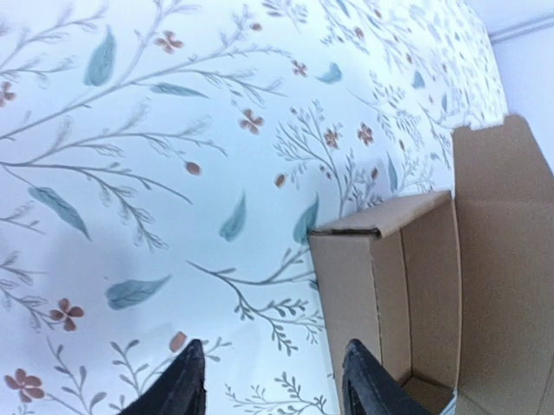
Question: Are the camera and point 389,181 separated by more than 10 in?
[a] Yes
[b] No
Answer: b

Question: Point 128,367 is how far from point 216,62?
[a] 6.4 in
[b] 9.7 in
Answer: a

Question: From where the camera is, is point 128,367 the more distant one compared to point 216,62?
[a] No
[b] Yes
Answer: a

Question: Please report the distance between the lens and point 195,271.
[a] 8.6 in
[b] 5.3 in
[c] 14.0 in
Answer: b

